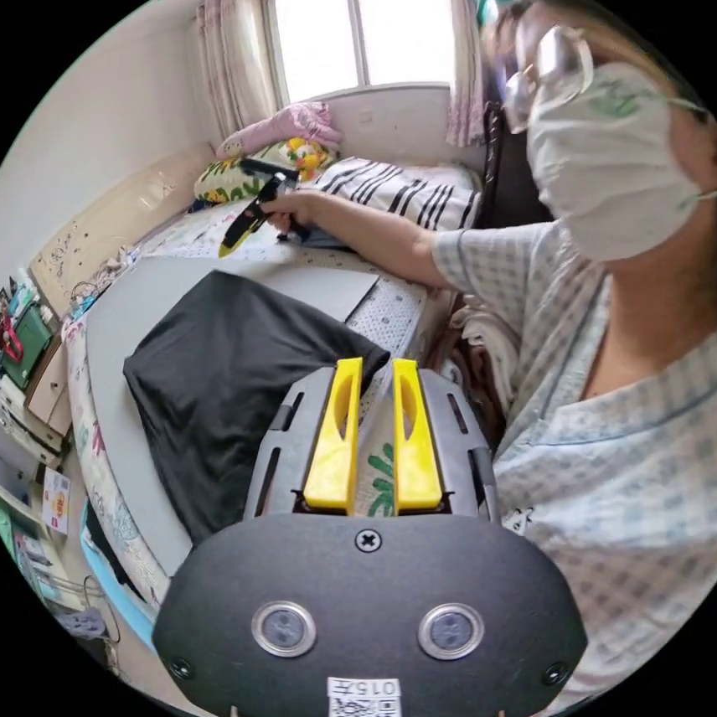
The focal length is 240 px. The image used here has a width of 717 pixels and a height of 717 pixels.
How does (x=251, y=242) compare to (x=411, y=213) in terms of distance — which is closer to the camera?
(x=411, y=213)

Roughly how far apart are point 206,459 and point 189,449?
4.6cm

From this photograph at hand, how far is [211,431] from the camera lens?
329 millimetres

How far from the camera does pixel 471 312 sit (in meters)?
0.50

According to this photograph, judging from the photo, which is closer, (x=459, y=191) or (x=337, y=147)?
(x=459, y=191)

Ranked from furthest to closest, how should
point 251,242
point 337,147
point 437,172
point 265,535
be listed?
point 337,147
point 437,172
point 251,242
point 265,535

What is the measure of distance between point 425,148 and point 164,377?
258.0cm

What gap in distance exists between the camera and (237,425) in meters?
0.33

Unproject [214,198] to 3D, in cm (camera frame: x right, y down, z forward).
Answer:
(-149.2, -160.1, 181.6)

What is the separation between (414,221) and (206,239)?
3.729 feet

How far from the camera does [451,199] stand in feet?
2.09

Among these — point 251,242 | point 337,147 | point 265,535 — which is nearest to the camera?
point 265,535

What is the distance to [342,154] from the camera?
1987 mm

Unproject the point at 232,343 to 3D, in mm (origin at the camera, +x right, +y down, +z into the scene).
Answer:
(-251, -30, 433)

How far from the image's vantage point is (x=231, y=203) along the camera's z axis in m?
1.66

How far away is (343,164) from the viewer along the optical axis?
706 millimetres

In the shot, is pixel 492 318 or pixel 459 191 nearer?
pixel 492 318

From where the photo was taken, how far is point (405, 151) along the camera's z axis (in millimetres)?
1734

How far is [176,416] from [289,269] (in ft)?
1.47

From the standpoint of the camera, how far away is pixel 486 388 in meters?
0.46

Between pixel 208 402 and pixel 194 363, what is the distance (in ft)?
0.37

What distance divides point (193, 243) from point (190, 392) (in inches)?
47.73

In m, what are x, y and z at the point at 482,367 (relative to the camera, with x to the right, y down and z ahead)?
(0.268, 0.019, 0.465)
